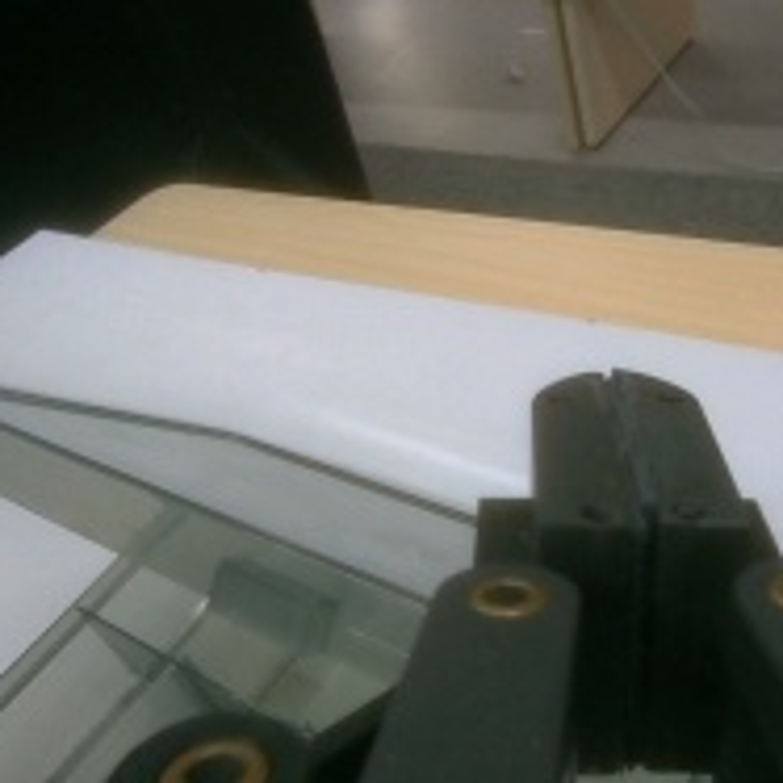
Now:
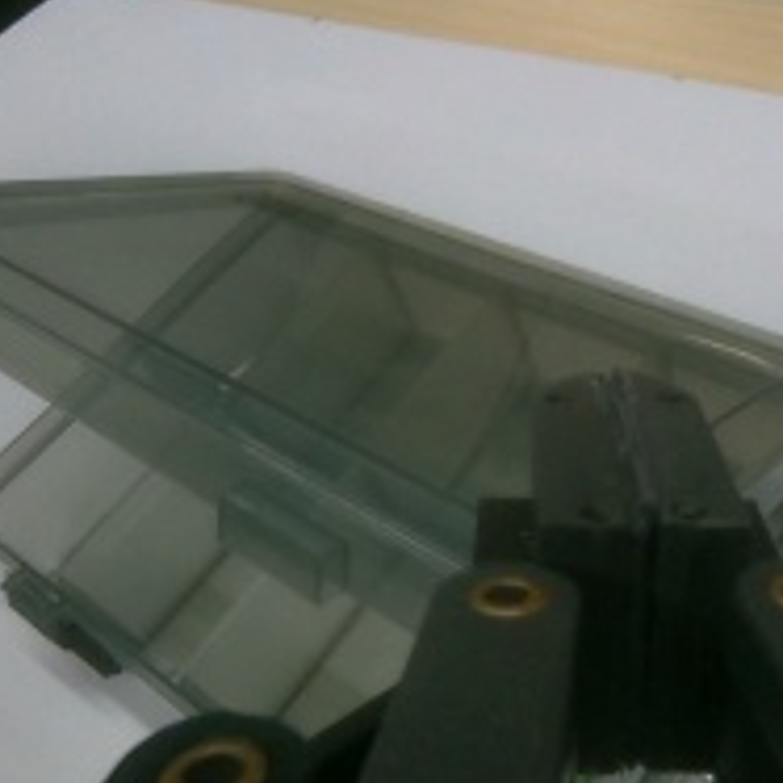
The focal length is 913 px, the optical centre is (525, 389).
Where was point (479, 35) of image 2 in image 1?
[412, 278]
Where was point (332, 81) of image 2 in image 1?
[277, 329]
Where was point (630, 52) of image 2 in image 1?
[548, 292]
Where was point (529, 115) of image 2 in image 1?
[457, 359]
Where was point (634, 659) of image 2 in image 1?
on the gripper
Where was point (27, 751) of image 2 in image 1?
out of view
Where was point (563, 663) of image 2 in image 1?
on the gripper
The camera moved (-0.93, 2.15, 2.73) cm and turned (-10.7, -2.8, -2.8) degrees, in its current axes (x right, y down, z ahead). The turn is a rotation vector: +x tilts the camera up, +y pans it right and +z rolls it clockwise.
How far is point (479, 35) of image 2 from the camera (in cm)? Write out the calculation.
Match in image 1: (412, 278)
Lens distortion: small
Corrected for the turn = (412, 278) rotated by (10.7, 2.8, 2.8) degrees = (463, 95)
Parallax in y = 95 - 35 = 60 px
Pixels from centre = 95 - 389 = -294 px
Depth = (focal length × move down - pixels from centre × move ahead) / parallax = (913 × 2.15 - (-294) × 2.73) / 60 = (1962.95 - (-802.62)) / 60 = 2765.57 / 60 = 46.1 cm
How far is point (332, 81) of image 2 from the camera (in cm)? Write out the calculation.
Match in image 1: (277, 329)
Lens distortion: small
Corrected for the turn = (277, 329) rotated by (10.7, 2.8, 2.8) degrees = (325, 144)
Parallax in y = 144 - 81 = 63 px
Pixels from centre = 144 - 389 = -245 px
Depth = (focal length × move down - pixels from centre × move ahead) / parallax = (913 × 2.15 - (-245) × 2.73) / 63 = (1962.95 - (-668.85)) / 63 = 2631.8 / 63 = 41.8 cm
